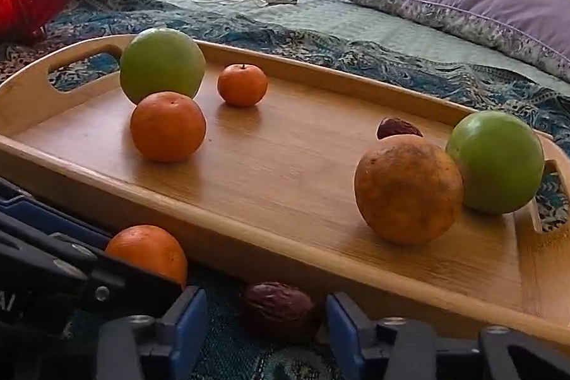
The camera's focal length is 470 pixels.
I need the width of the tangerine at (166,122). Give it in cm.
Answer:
4.1
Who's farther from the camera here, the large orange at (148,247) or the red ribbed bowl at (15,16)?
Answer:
red ribbed bowl
